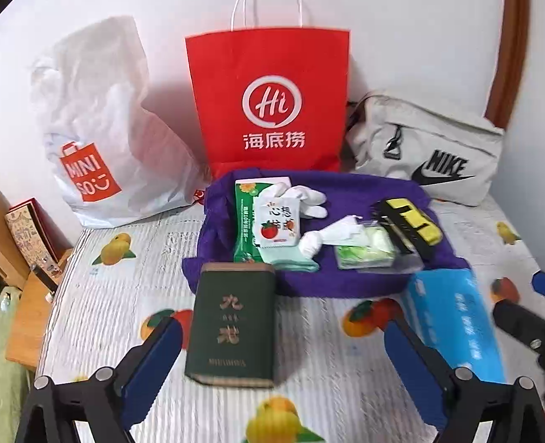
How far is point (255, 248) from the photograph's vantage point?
0.326m

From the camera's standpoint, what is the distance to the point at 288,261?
29.6 cm

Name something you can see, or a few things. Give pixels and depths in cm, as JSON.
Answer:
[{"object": "purple towel", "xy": [355, 280], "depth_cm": 27.2}]

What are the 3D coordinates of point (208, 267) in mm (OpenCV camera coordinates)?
(-66, 47, 258)

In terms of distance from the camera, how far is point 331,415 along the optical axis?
19.4 cm

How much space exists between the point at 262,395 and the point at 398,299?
203 mm

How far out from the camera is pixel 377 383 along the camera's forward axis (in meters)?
0.215

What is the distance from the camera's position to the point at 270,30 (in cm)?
27.4

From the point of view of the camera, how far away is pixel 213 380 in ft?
0.631

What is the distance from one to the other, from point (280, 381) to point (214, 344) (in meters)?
0.086

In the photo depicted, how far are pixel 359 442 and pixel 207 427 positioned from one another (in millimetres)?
154

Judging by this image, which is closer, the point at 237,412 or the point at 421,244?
the point at 237,412

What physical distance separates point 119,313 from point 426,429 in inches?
15.70

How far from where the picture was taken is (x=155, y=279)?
32.0 centimetres

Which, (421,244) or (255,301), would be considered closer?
(255,301)

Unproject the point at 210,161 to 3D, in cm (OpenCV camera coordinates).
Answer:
(-10.6, -10.4, 42.2)

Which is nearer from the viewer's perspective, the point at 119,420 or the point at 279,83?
the point at 119,420

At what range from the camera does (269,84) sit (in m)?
0.328
